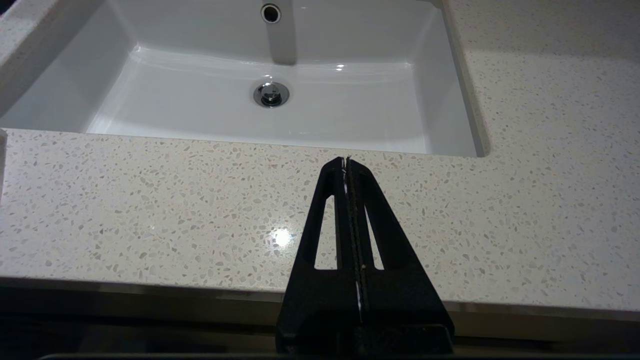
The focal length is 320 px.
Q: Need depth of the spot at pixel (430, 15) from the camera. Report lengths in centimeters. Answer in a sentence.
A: The distance from the camera to the spot at pixel (430, 15) is 40.8 centimeters.
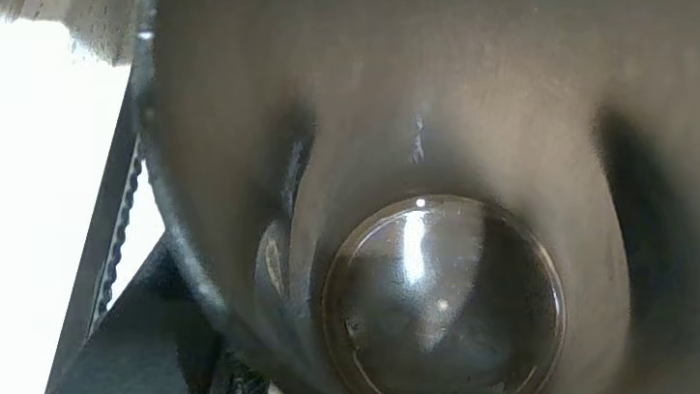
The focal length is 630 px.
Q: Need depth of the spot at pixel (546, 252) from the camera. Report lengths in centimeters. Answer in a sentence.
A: The distance from the camera to the spot at pixel (546, 252) is 15.8 centimeters.
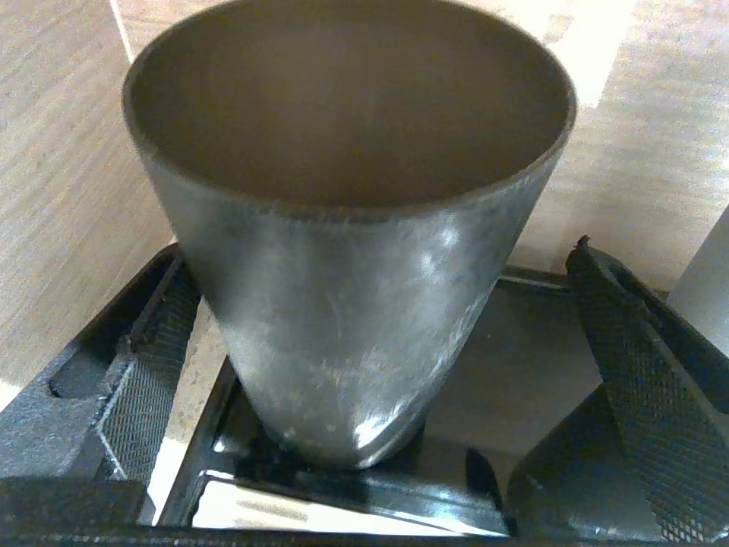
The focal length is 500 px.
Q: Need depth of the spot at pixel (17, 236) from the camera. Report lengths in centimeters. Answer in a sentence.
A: The distance from the camera to the spot at pixel (17, 236) is 14.3 centimeters.
